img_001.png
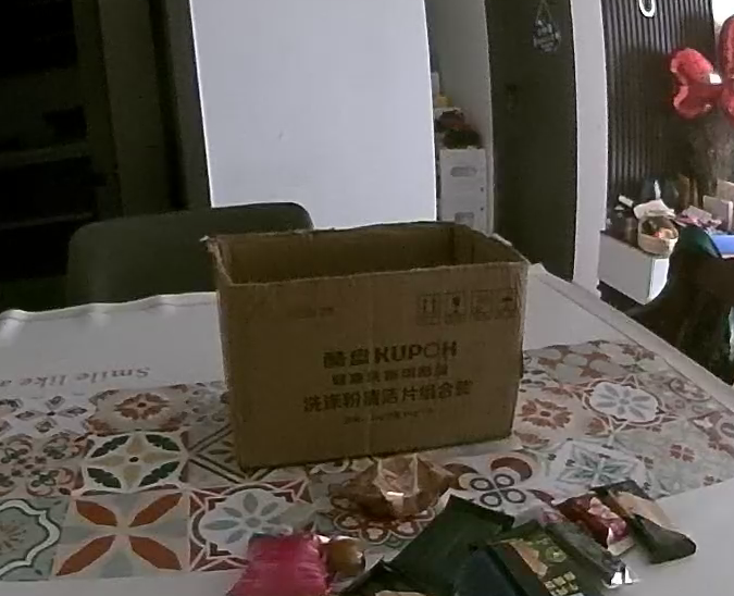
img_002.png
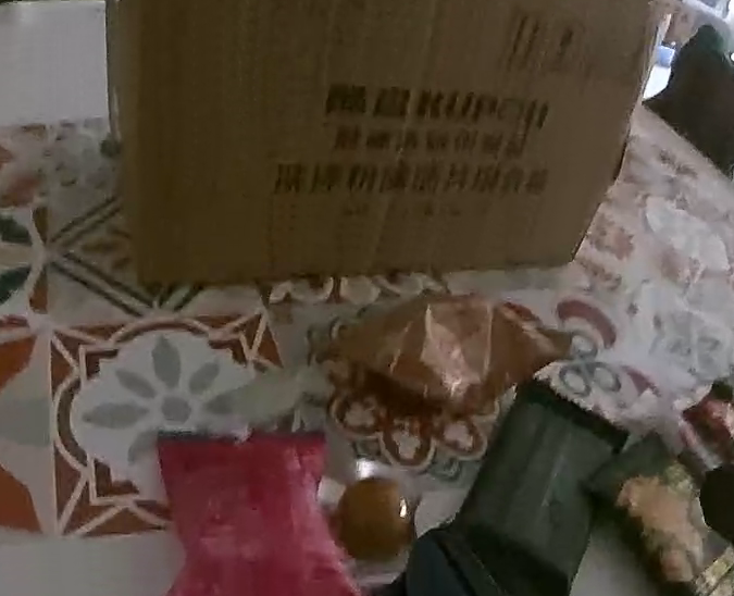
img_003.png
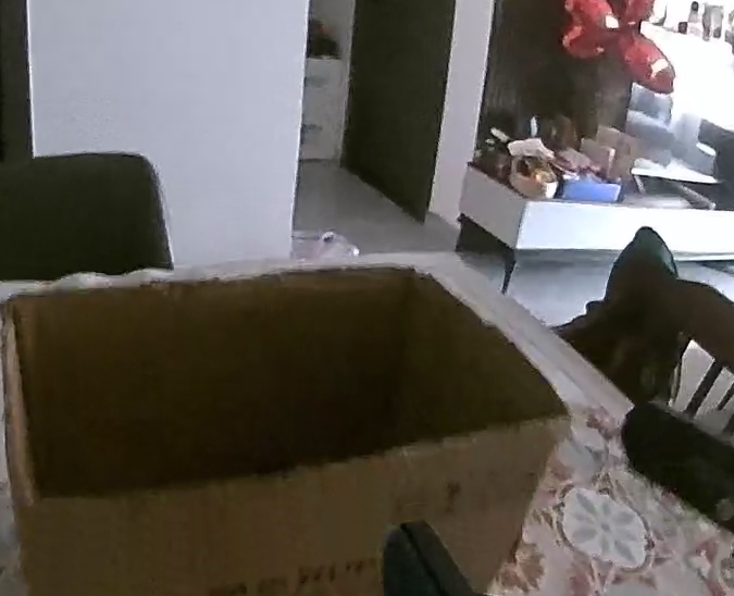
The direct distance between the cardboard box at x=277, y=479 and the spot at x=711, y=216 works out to 11 feet.
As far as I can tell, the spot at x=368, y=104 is 11 feet from the camera.
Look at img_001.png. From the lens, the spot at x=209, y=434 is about 2 feet away.
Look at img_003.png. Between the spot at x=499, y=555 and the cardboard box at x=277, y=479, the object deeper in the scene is the spot at x=499, y=555.
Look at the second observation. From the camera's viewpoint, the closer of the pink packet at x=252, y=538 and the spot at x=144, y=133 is the pink packet at x=252, y=538.
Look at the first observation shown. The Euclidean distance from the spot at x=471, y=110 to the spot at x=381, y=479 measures 13 feet.
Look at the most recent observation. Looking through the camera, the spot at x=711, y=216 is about 10 feet away.
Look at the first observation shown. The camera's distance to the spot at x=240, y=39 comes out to 5 feet.
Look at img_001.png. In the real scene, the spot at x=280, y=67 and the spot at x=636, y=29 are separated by 6 feet, point to point.
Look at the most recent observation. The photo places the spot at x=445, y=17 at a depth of 9 feet.
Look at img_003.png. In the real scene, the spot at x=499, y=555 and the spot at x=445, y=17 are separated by 9 feet, point to point.
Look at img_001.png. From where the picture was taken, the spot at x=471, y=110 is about 13 feet away.
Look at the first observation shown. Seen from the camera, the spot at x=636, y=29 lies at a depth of 9 feet.
